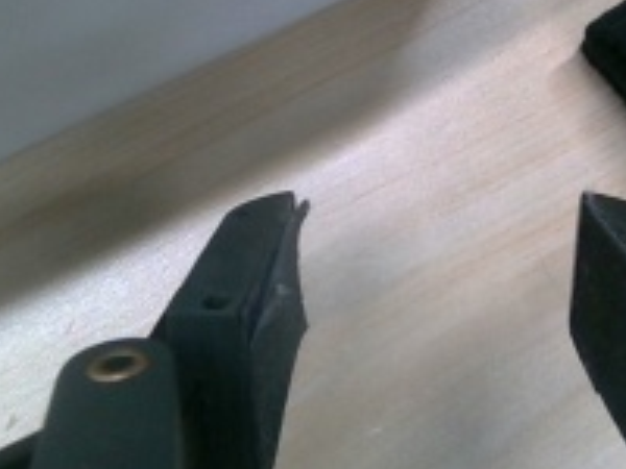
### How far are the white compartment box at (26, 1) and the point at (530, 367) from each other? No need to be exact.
11 centimeters

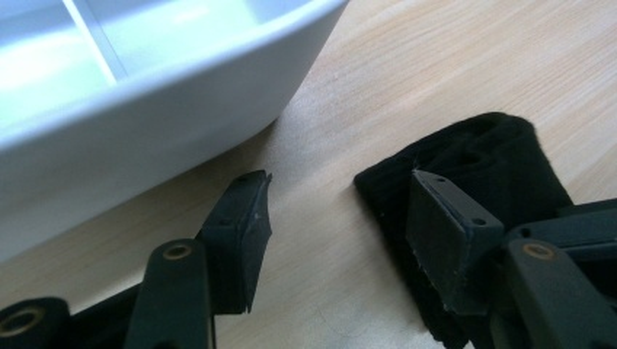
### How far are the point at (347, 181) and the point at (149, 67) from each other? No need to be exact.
9 centimeters

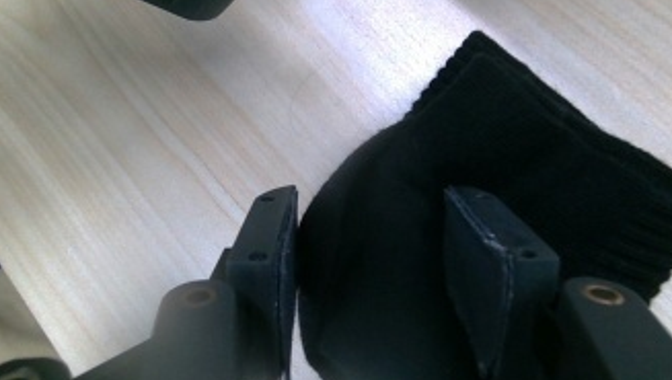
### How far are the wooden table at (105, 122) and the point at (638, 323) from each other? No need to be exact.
17 centimeters

